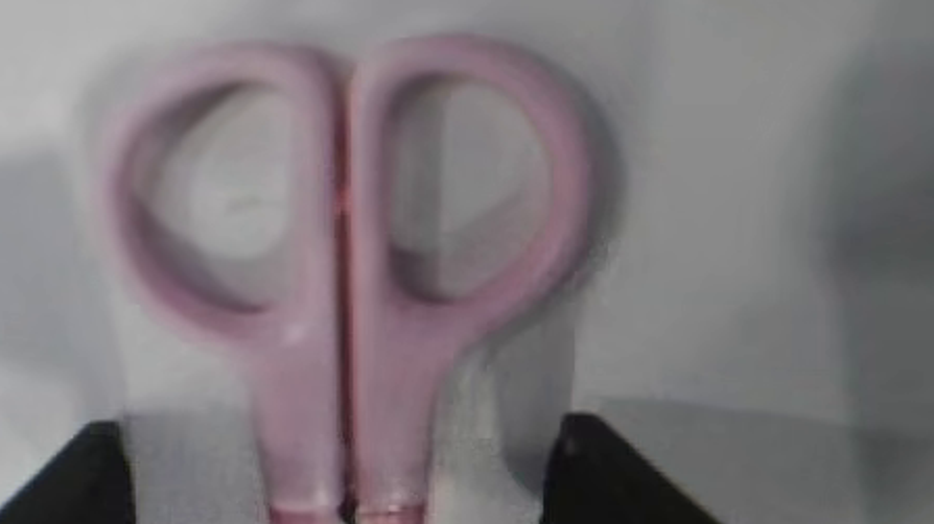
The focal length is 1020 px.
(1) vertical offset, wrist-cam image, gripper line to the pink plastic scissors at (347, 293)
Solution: The end-effector-frame vertical offset from the gripper line to the pink plastic scissors at (347, 293) comes out to 1.9 cm up.
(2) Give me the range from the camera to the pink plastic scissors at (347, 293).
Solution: The range from the camera to the pink plastic scissors at (347, 293) is 11.5 cm.
